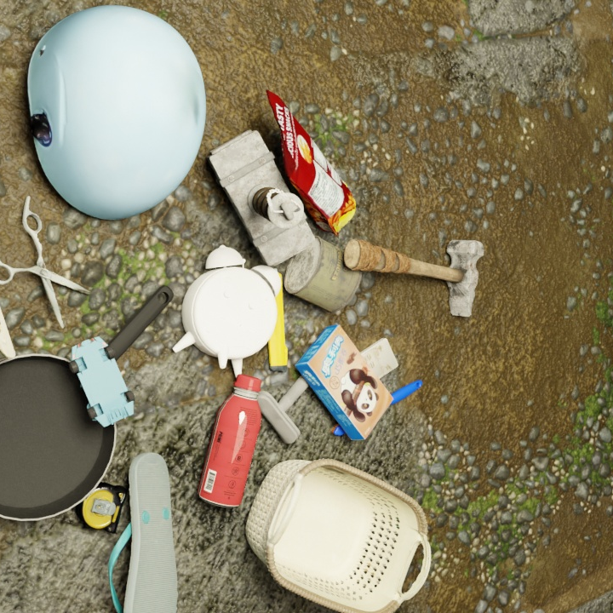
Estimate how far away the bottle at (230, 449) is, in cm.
106.8
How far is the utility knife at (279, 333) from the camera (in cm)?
113.2
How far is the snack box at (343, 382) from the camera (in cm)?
114.5
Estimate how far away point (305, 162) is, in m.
1.037
